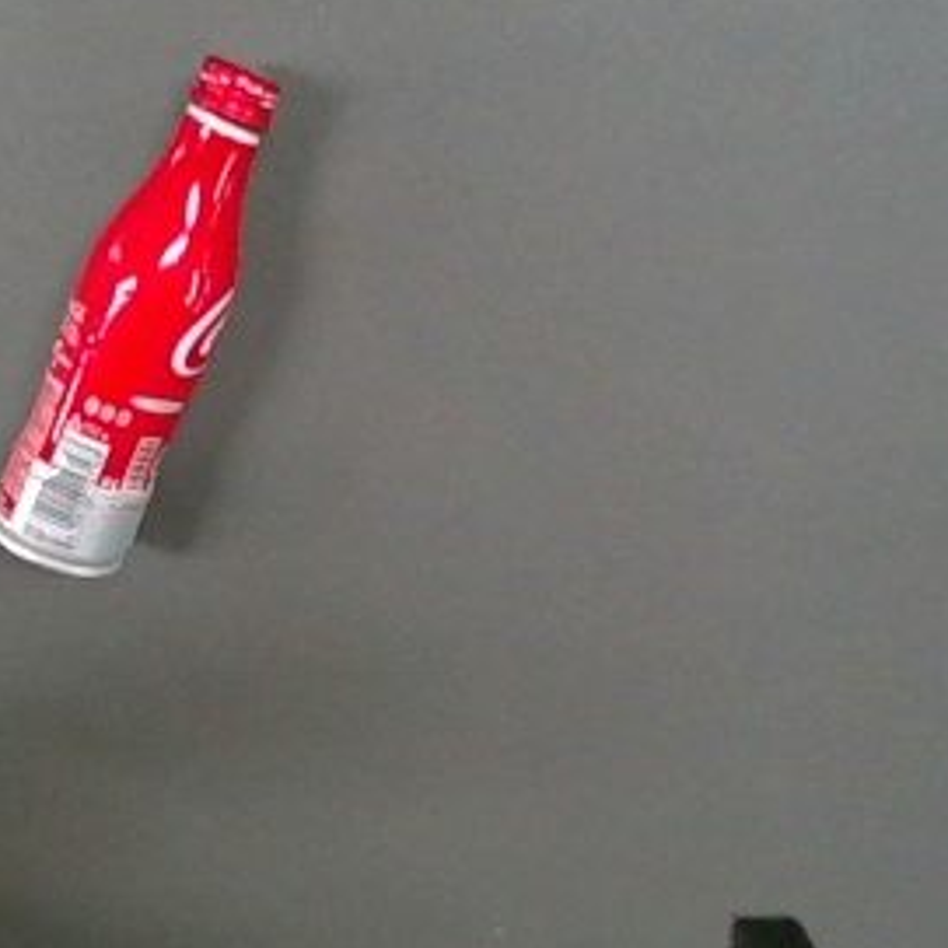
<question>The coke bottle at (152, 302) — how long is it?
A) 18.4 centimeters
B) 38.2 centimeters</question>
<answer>A</answer>
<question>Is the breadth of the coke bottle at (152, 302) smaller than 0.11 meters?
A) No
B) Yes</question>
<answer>B</answer>
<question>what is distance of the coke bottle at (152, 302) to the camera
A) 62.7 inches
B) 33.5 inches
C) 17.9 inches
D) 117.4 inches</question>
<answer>C</answer>
